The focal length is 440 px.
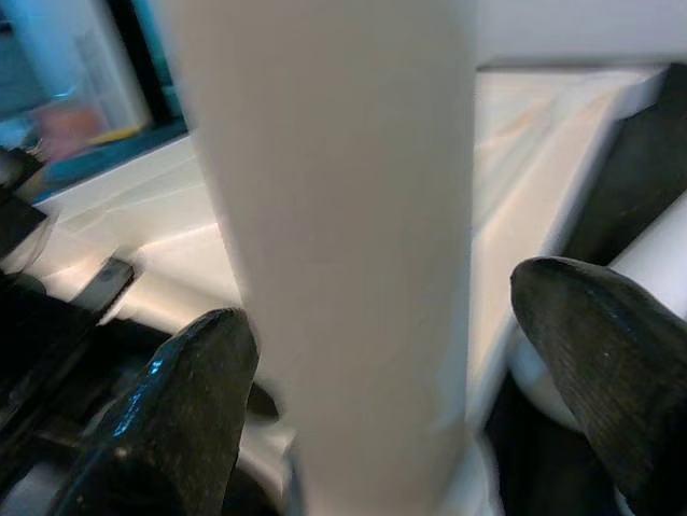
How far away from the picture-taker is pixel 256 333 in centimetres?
8.7

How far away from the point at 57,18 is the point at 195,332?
1014mm

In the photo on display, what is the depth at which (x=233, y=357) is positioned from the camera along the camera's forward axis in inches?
3.21

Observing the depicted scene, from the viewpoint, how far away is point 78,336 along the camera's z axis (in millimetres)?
133

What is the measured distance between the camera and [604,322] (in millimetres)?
71

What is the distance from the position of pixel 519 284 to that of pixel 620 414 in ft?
0.111

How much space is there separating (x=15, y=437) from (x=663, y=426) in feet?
0.478

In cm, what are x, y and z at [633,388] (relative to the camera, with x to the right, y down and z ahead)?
(4.2, 1.9, 6.3)

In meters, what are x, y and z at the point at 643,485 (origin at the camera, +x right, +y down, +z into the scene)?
(0.042, 0.032, 0.062)

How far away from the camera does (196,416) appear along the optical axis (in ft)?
0.230

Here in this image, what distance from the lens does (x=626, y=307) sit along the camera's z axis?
2.76 inches

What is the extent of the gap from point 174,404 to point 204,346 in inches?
0.41

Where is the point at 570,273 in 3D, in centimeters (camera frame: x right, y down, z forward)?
(4.4, 0.3, 8.5)

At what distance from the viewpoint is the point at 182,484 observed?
0.061 meters

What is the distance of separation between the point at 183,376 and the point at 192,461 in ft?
0.041

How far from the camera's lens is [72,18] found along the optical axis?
0.817 metres

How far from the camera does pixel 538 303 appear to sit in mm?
89
